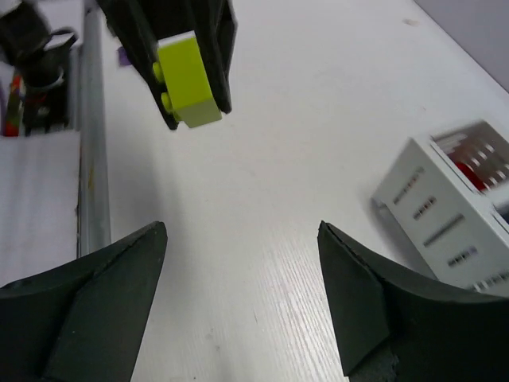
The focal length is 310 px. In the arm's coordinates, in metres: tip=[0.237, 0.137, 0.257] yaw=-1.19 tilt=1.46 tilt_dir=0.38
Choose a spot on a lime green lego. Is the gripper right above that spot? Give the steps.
Lime green lego: pixel (192, 103)
Spot straight below the gripper: (245, 327)
Error right in the image: about -0.024 m
Error up in the image: about 0.046 m
Image right, in the arm's axes = (cos(yaw), sin(yaw)) = (cos(-1.19), sin(-1.19)) = (0.372, -0.928)
Image up, in the arm's axes = (-sin(yaw), cos(yaw)) = (0.928, 0.372)
Move = error right * image right + error up * image up = -0.024 * (0.372, -0.928) + 0.046 * (0.928, 0.372) = (0.034, 0.039) m
Target = tip + move = (0.237, 0.137) + (0.034, 0.039) = (0.271, 0.176) m
Length of the move = sqrt(0.034^2 + 0.039^2) = 0.052 m
Lined up (within 0.02 m)? 0.052 >= 0.02, so no
